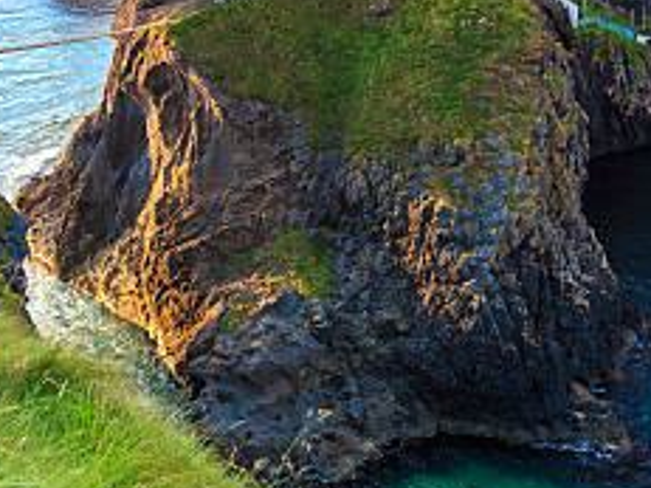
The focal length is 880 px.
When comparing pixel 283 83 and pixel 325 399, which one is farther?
pixel 283 83

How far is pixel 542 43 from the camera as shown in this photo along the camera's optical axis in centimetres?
4674

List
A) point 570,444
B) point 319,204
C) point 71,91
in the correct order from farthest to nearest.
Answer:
1. point 71,91
2. point 319,204
3. point 570,444

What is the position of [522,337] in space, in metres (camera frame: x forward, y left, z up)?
(36.79, -8.33, -3.82)

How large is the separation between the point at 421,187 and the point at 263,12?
15.8 meters

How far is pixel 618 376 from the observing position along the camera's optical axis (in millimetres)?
38966

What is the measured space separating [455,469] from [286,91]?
2072 centimetres

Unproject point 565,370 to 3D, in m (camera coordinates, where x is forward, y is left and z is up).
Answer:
(37.47, -10.28, -5.34)

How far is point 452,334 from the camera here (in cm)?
3724

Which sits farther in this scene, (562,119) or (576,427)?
(562,119)

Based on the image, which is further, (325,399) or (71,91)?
(71,91)

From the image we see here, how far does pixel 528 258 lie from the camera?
125 feet

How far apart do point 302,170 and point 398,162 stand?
5.08 m

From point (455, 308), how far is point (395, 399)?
4444 millimetres

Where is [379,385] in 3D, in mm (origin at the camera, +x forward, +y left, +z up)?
(37739, -2383, -5797)

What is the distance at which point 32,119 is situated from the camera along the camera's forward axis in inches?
2668

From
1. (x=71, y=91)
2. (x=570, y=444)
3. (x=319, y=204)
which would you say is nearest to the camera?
(x=570, y=444)

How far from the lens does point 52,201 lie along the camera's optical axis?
53173mm

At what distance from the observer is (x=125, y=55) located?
51.2 metres

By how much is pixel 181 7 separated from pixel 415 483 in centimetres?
3072

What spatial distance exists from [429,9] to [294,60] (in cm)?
841

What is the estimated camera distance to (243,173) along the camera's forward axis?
43.8m

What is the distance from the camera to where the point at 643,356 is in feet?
133
